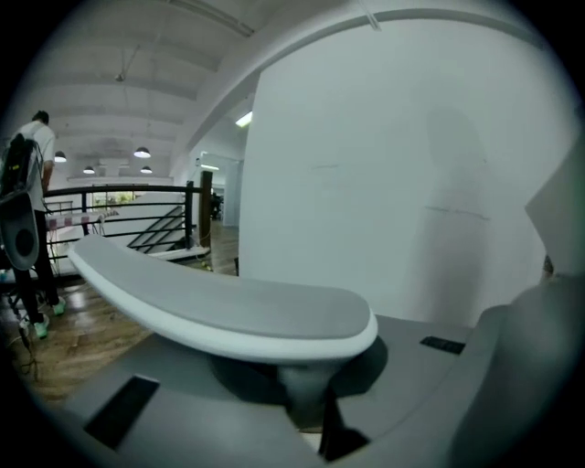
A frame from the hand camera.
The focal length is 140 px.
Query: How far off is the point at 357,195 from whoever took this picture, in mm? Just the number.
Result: 518
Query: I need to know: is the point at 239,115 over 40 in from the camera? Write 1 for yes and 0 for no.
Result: 1
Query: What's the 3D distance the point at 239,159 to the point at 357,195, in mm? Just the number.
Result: 4495
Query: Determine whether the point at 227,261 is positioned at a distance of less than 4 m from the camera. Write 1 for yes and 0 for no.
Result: 1
